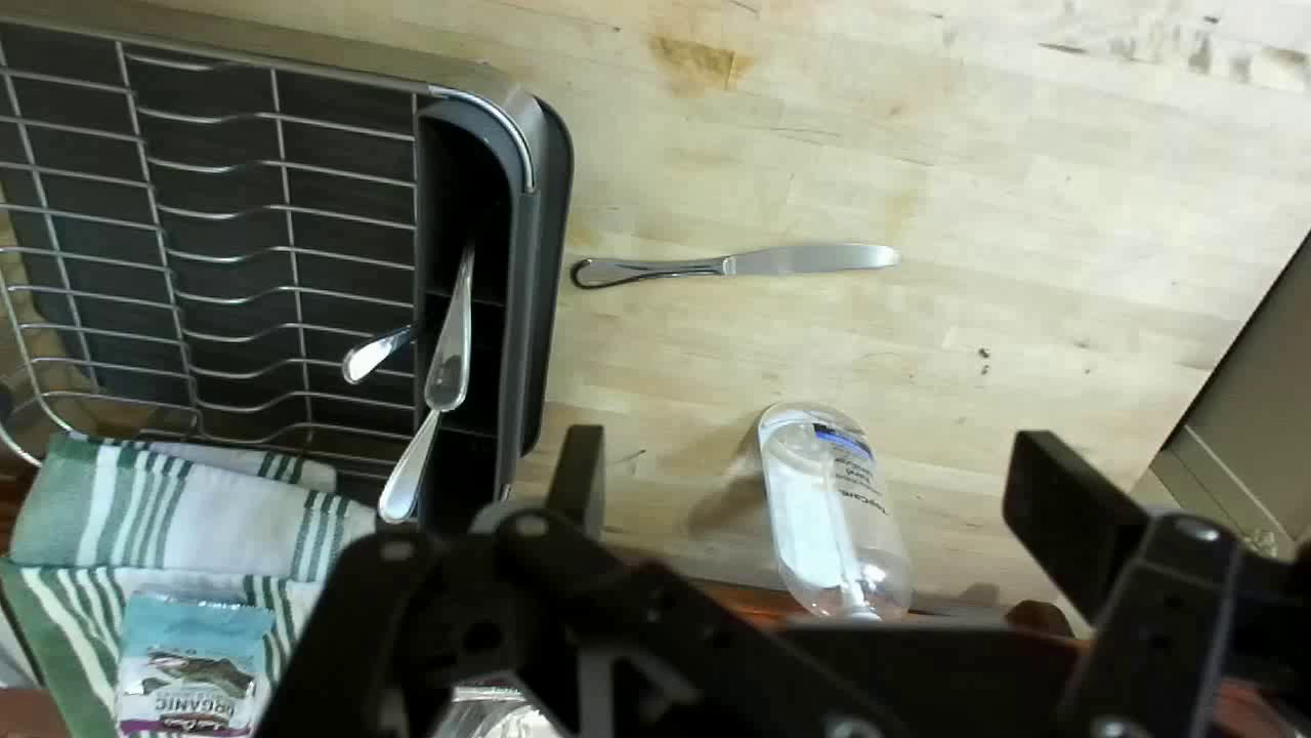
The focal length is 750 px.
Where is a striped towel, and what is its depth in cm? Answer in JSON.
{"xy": [134, 505], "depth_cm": 52.8}
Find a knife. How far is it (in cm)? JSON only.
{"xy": [816, 257], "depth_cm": 57.1}
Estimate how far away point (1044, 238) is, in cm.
55.7
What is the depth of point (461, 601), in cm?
11.0
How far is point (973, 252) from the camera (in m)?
0.565
